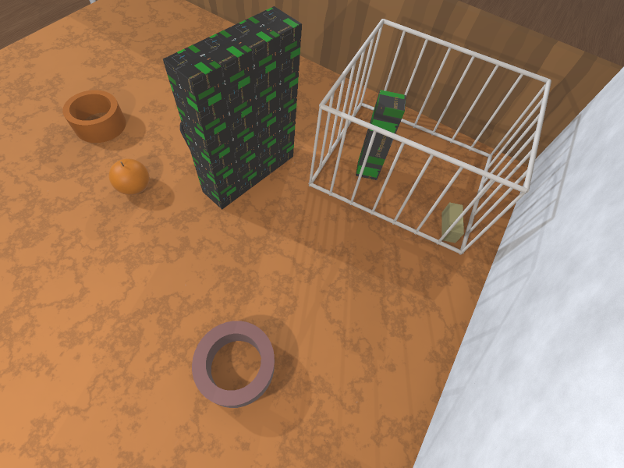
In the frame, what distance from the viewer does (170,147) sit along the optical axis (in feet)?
2.387

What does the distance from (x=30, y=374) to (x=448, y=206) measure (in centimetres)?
73.5

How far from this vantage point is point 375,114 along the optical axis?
23.32 inches

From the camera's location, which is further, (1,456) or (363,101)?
(363,101)

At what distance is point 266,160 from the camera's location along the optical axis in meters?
0.671

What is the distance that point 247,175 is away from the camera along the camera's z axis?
25.77 inches

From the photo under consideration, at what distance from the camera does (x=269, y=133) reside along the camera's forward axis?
621 mm

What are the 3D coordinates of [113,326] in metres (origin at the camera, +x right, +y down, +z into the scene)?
(-0.308, 0.143, 0.545)

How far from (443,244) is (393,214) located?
11.0 centimetres

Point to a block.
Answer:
(448, 219)

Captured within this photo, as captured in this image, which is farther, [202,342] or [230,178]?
[230,178]

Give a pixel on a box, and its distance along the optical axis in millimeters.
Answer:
(239,101), 508 millimeters

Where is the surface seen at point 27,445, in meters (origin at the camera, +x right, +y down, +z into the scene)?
(-0.374, 0.278, 0.462)

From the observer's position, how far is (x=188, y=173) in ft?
2.296

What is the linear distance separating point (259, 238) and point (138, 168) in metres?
0.248

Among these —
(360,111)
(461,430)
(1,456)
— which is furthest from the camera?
(360,111)

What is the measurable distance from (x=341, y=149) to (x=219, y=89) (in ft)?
0.714

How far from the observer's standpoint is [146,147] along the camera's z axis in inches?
28.42

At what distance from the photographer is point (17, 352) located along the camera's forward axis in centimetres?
51.5
